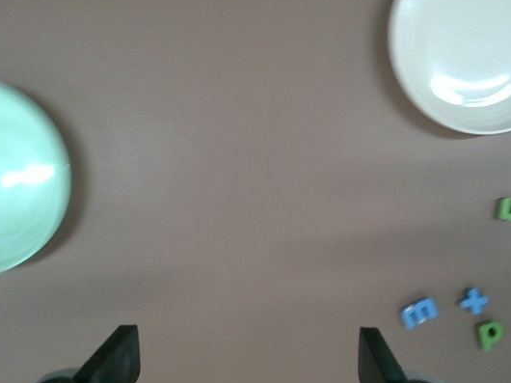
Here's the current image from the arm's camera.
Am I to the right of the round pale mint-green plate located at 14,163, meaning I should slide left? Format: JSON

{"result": true}

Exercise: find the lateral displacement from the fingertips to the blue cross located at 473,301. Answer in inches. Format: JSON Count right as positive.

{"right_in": 9.4}

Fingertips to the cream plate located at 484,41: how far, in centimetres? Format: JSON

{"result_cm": 40.5}

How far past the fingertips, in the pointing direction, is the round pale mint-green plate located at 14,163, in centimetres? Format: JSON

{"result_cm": 23.9}

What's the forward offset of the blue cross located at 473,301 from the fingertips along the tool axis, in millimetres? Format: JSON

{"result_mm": 250}

